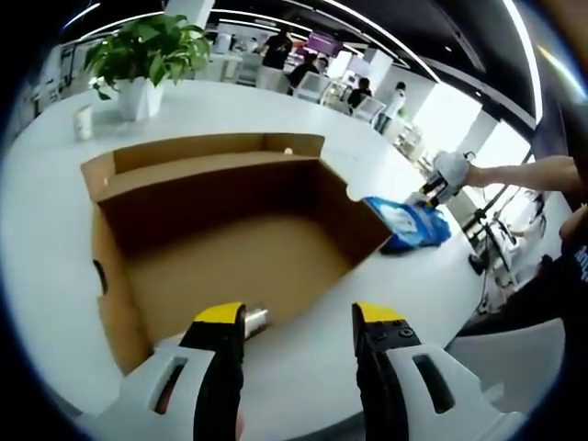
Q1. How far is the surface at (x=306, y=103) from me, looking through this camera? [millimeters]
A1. 889 millimeters

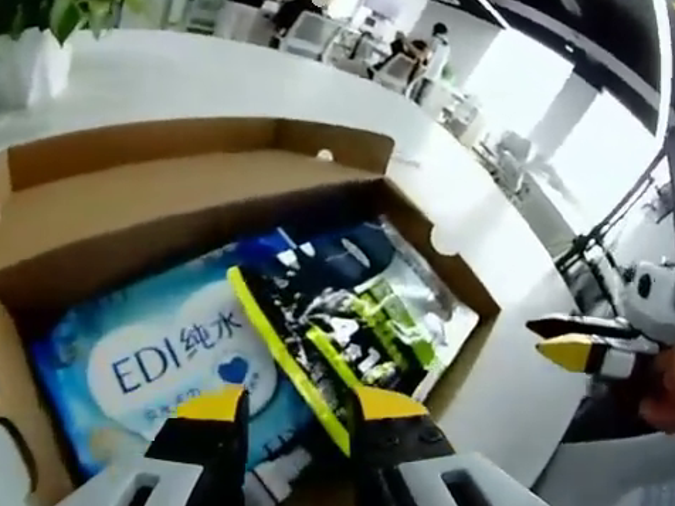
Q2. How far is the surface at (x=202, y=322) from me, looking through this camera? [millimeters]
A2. 142 millimeters

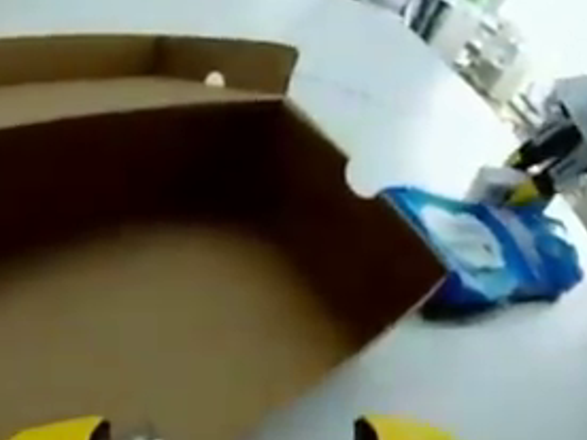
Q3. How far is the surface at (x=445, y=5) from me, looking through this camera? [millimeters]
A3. 3414 millimeters

